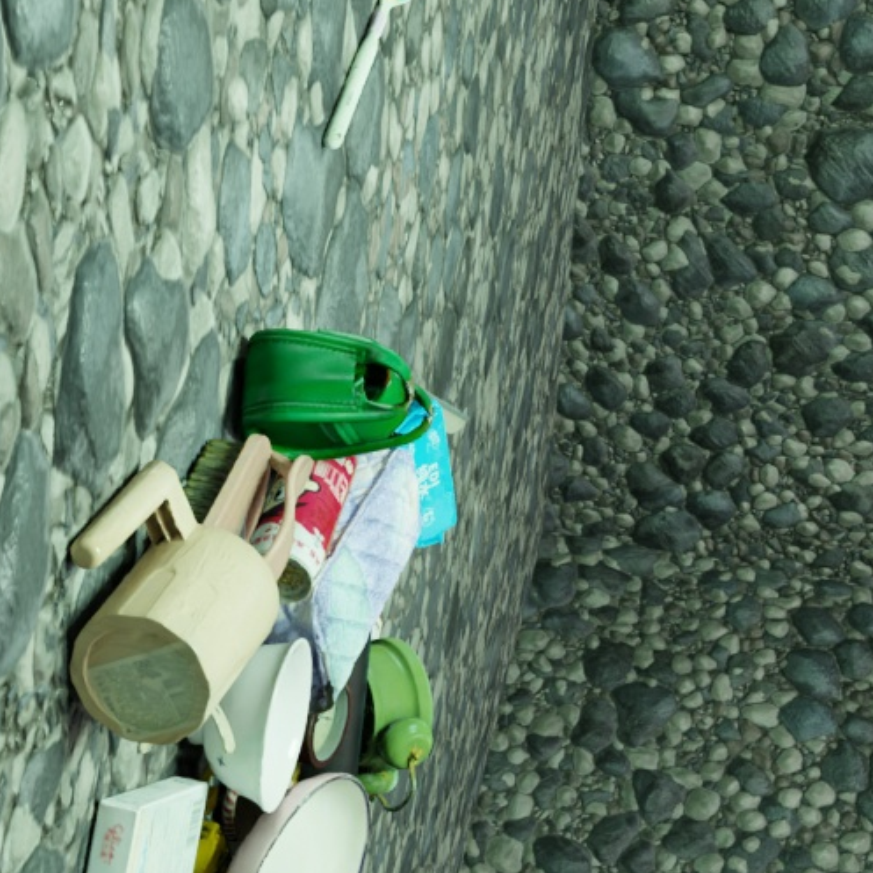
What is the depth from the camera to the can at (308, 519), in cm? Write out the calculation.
Opposite edges: (333, 459), (285, 604)
Physical size across the view ≈ 10.7 cm
Size in pixels = √((333 − 285)² + (604 − 459)²) = 153 px
Focal length ≈ 1610 px
Distance = focal length × physical size / size in pixels = 1610 × 10.7 / 153 = 112.6 cm
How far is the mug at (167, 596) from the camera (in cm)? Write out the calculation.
Opposite edges: (163, 461), (163, 744)
Physical size across the view ≈ 15.1 cm
Size in pixels = 744 − 461 = 283 px
Distance = focal length × physical size / size in pixels = 1610 × 15.1 / 283 = 85.9 cm
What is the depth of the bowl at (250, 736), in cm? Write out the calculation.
Opposite edges: (310, 649), (213, 776)
Physical size across the view ≈ 10.8 cm
Size in pixels = √((310 − 213)² + (776 − 649)²) = 160 px
Distance = focal length × physical size / size in pixels = 1610 × 10.8 / 160 = 108.7 cm
